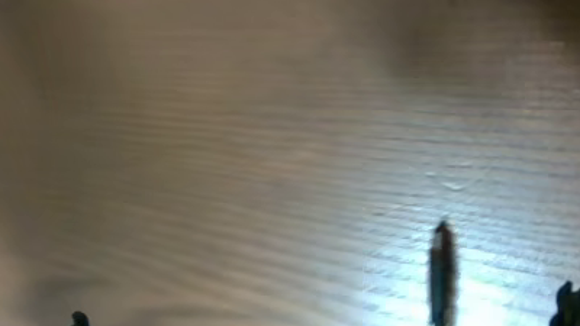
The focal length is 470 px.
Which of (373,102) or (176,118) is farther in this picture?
(176,118)

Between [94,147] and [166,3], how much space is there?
9.1 cm

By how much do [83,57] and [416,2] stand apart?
0.179 meters

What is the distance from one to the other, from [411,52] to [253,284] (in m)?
0.130

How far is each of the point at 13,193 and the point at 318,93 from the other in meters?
0.225

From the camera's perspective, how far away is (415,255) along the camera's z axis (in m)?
0.187

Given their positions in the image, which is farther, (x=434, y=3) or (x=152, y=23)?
(x=152, y=23)

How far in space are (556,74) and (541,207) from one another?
0.046 meters

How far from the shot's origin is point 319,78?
19.5cm

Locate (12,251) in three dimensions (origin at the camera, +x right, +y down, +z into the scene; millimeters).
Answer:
(-186, 60, 320)

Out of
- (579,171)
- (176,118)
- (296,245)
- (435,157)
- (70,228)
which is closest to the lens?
(579,171)

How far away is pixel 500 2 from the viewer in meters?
0.158

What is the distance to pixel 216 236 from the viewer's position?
0.767ft

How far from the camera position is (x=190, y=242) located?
0.795 ft

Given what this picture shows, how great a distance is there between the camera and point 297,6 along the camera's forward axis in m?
0.195

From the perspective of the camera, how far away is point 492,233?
171 millimetres

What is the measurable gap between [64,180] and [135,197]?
0.057 meters

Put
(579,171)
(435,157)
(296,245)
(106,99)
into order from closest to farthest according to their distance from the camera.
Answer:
1. (579,171)
2. (435,157)
3. (296,245)
4. (106,99)

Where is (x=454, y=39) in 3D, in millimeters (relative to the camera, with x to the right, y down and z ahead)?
(59, -44, 167)

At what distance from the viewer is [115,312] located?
0.280m

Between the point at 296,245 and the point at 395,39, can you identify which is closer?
the point at 395,39

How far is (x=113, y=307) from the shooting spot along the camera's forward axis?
0.919 ft

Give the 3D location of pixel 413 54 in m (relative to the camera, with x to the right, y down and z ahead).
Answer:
(0.046, -0.040, 0.175)
